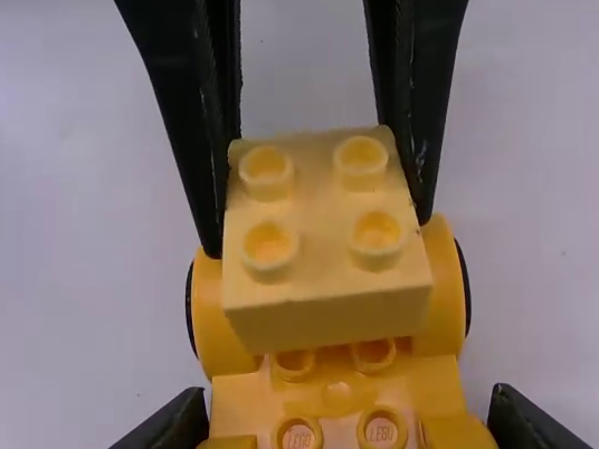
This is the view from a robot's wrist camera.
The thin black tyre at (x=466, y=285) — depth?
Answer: 96 mm
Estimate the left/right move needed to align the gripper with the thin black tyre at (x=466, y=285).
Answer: 25 mm right
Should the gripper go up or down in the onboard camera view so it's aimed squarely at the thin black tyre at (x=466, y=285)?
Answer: up
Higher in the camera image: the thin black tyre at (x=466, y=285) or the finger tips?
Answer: the thin black tyre at (x=466, y=285)
